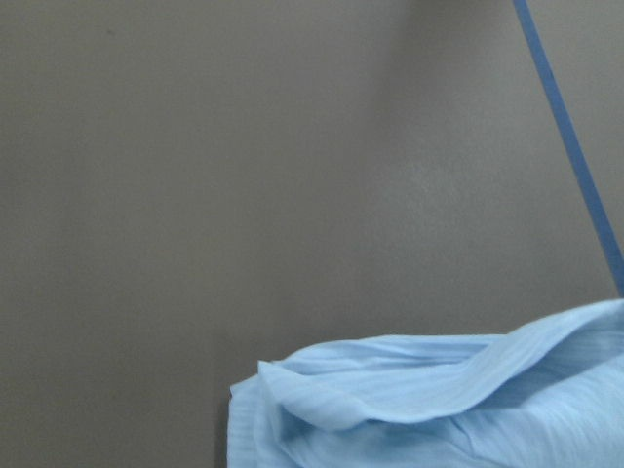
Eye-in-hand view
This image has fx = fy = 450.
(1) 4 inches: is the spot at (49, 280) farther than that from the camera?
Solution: Yes.
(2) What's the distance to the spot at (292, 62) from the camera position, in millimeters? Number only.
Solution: 286
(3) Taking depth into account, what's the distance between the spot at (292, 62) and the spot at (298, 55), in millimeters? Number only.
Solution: 7
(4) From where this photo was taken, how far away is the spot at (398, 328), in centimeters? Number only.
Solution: 23.0
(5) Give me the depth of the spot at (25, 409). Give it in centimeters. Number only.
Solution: 20.3
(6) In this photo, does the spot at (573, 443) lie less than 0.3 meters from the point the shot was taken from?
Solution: Yes.
